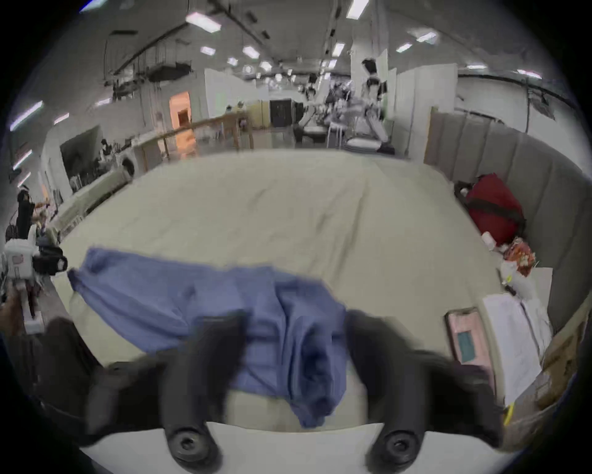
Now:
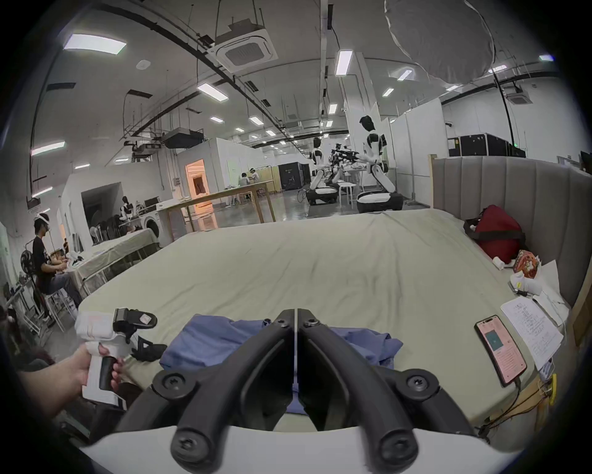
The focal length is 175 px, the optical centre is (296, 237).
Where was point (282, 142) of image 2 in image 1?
[278, 77]
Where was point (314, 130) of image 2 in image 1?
[314, 69]
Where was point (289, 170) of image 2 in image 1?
[280, 106]
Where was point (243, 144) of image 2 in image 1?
[234, 76]
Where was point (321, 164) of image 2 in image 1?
[313, 100]
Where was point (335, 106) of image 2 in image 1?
[341, 47]
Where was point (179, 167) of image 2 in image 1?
[163, 100]
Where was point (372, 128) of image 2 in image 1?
[374, 71]
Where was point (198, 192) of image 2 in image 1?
[181, 125]
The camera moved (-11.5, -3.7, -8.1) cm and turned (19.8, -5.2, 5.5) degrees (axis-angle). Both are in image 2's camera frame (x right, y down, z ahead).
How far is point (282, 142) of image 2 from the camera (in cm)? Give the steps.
Match in image 1: (278, 77)
Lens distortion: too large to triangulate
Estimated depth ≈ 735.9 cm
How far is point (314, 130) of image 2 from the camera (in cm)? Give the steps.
Match in image 1: (314, 69)
Lens distortion: too large to triangulate
Estimated depth ≈ 756.7 cm
